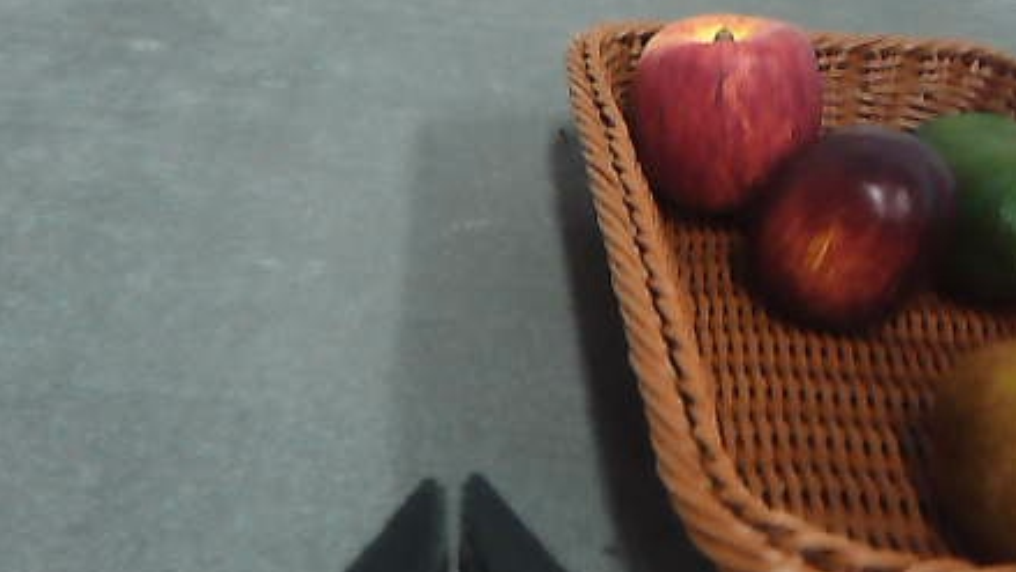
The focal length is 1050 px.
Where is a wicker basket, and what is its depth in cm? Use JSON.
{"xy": [785, 570], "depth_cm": 19.6}
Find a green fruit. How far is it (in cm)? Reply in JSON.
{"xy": [1007, 202], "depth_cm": 33.9}
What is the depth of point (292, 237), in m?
0.39
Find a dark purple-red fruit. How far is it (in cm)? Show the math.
Position in the image: (850, 228)
Edges: (772, 303), (930, 146)
Size in the image = √((930 − 772)² + (303 − 146)²) = 223 px
Actual size ≈ 6.8 cm
Depth = focal length × actual size / size in the image = 1050 × 6.8 / 223 = 32.0 cm
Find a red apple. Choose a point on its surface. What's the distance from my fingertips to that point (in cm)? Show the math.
Where the fingertips would meet: pixel (463, 508), depth ≈ 12.3 cm
Red apple: pixel (725, 107), depth ≈ 36.1 cm
Ahead = object depth − fingertip depth = 36.1 − 12.3 = 23.8 cm
Right of the fingertips ≈ 9.2 cm
Down from the fingertips ≈ -8.1 cm
Distance = √(ahead² + right² + down²) = √(23.8² + 9.2² + (-8.1)²) = 26.8 cm
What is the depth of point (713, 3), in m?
0.66
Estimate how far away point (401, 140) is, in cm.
46.2
